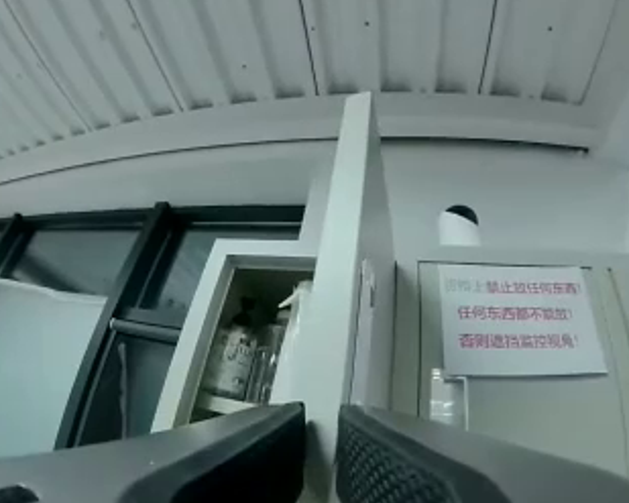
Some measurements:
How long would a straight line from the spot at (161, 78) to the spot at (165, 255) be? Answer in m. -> 0.924 meters.
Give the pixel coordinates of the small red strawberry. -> I'd need a view that shows the small red strawberry, and this one doesn't.
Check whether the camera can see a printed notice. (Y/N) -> Y.
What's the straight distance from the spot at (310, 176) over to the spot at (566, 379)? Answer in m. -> 1.206 meters.
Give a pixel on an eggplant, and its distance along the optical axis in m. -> The camera can't see the eggplant from here.
